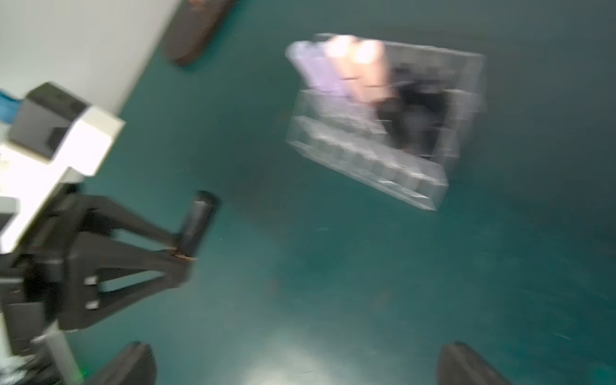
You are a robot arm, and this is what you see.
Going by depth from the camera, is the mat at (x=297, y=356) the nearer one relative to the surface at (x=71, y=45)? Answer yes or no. yes
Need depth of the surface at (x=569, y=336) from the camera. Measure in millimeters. 222mm
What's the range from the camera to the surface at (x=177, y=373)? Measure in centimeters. 35.1cm
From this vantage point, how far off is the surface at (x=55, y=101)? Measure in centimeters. 16.9cm
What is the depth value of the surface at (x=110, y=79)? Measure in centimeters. 58.8cm
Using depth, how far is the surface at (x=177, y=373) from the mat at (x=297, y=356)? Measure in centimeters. 15.5cm
